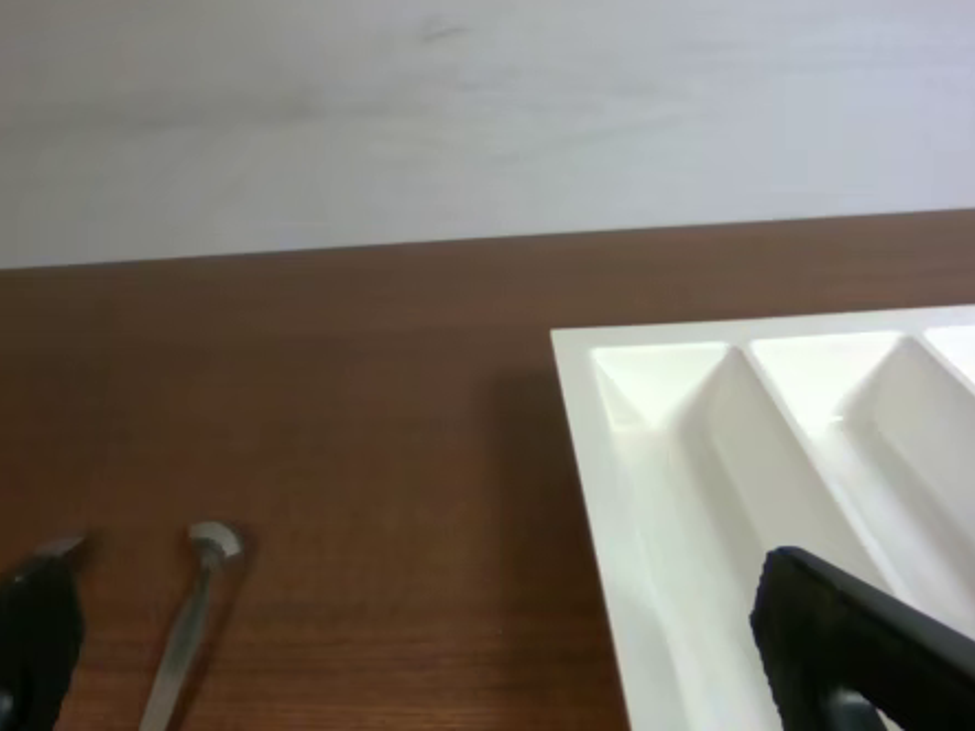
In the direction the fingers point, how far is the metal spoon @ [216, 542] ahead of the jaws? About 18.7 centimetres.
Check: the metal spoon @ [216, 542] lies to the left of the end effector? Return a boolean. true
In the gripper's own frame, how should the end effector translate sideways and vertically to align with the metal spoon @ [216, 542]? Left 9.7 centimetres and down 16.2 centimetres.
